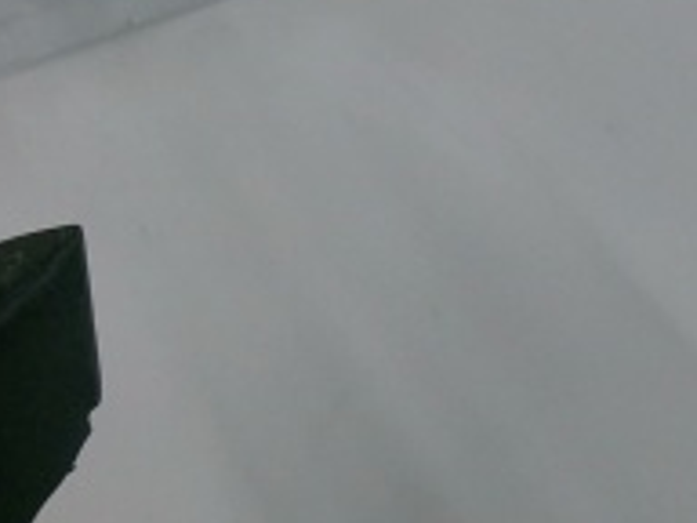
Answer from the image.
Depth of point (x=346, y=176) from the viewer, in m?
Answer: 0.25 m.
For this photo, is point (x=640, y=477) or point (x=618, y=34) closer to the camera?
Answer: Point (x=640, y=477).
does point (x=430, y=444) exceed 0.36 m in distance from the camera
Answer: No.
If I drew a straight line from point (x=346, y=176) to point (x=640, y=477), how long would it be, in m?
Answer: 0.12 m.
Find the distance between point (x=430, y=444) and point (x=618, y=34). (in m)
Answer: 0.17 m.
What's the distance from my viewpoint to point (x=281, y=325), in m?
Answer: 0.23 m.
